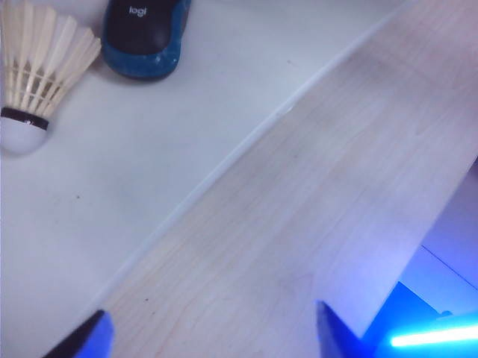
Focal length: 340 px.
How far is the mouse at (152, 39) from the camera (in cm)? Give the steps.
Physical size ≈ 5.3 cm
Opposite edges: (102, 39), (181, 39)
Size in pixels = 181 - 102 = 79 px
Distance from the camera = focal length * physical size / size in pixels = 340 * 5.3 / 79 = 22.8 cm
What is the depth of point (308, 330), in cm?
25.4
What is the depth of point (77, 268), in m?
0.200
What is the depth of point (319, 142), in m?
0.313
